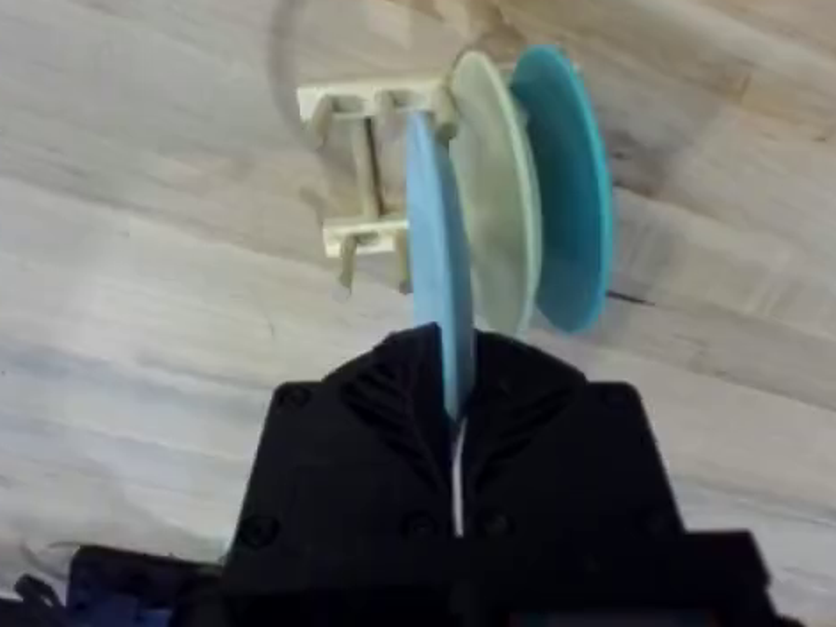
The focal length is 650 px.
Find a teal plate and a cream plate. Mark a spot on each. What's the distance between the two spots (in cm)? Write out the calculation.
Teal plate: pixel (572, 174), depth ≈ 22.5 cm
Cream plate: pixel (494, 183), depth ≈ 24.0 cm
Offset in the image plane ≈ 2.6 cm
Depth offset = 24.0 - 22.5 = 1.5 cm
Distance = √(offset in the image plane² + depth offset²) = √(2.6² + 1.5²) = 3.0 cm
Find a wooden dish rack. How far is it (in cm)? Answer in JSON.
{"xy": [368, 187], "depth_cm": 31.8}
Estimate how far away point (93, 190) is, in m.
0.314
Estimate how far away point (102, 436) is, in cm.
38.5
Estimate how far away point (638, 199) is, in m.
0.337
